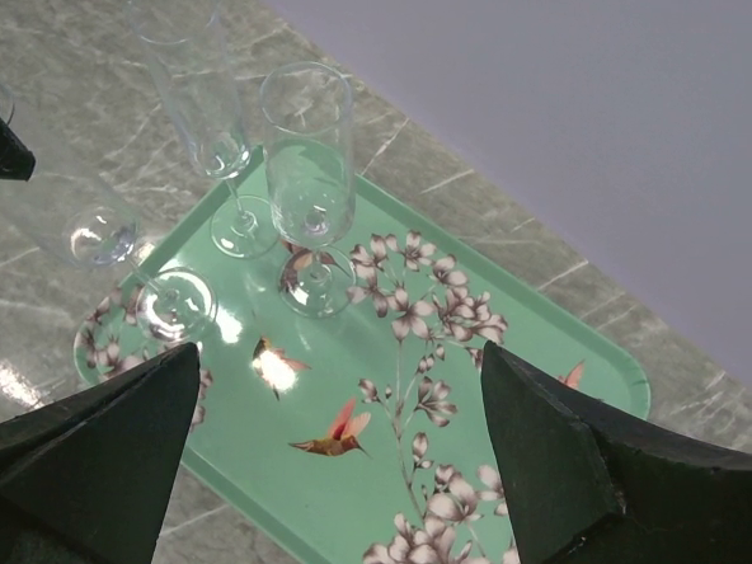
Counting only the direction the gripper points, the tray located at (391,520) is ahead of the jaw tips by 1.5 inches.
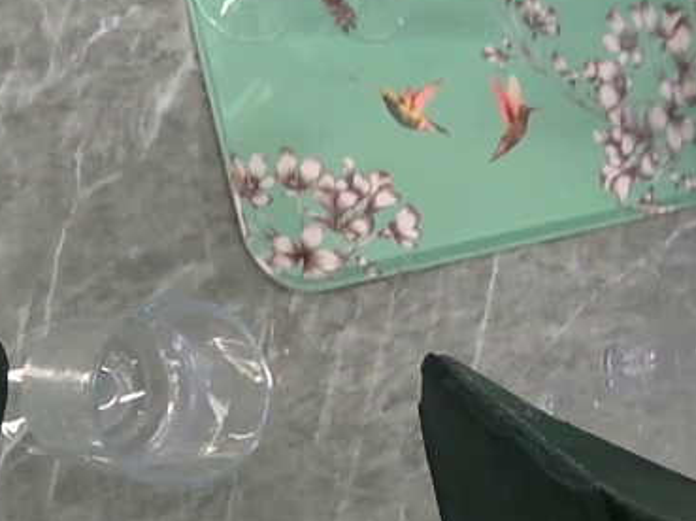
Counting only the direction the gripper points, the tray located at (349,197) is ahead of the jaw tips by 10.6 inches.
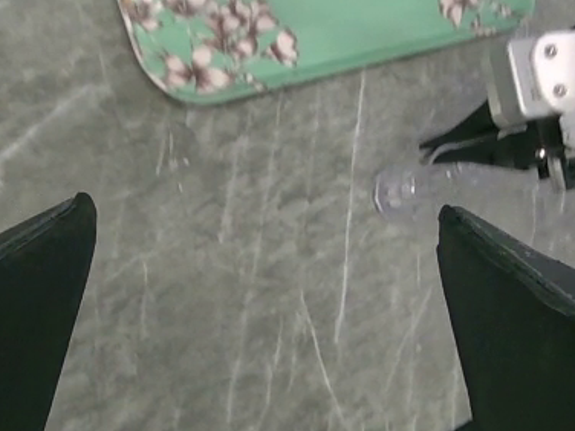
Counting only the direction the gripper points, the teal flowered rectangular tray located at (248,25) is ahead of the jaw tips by 10.6 inches.
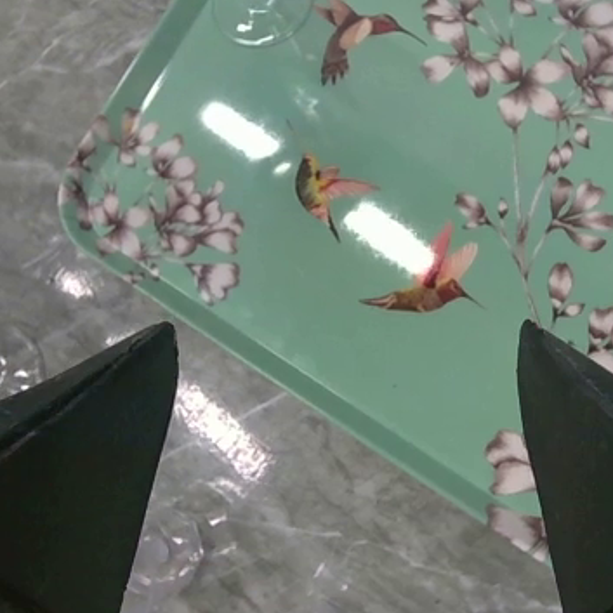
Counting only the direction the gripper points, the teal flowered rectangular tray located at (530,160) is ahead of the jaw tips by 8.3 inches.
